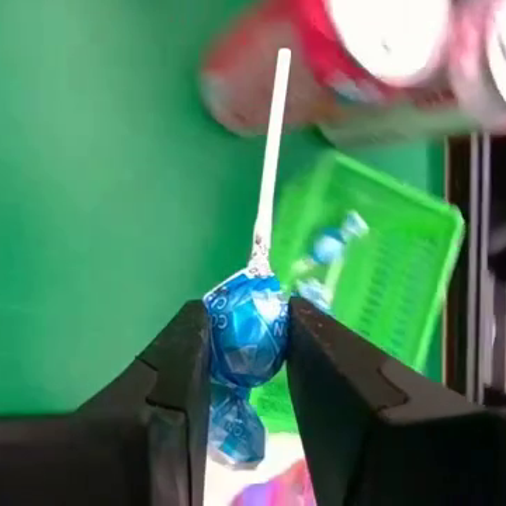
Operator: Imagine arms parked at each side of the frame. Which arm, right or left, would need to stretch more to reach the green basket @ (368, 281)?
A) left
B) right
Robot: A
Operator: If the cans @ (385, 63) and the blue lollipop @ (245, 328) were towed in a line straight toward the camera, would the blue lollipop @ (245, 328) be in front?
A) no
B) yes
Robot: B
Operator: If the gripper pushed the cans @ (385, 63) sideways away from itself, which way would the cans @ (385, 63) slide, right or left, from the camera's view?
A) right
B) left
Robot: A
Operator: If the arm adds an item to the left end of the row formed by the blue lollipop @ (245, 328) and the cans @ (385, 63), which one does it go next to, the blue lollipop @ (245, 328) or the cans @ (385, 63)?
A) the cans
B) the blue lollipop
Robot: B
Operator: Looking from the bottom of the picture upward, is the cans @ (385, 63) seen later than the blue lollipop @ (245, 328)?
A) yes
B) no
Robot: A
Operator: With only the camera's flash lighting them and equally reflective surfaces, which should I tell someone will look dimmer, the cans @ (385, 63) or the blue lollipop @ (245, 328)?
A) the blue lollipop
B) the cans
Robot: B
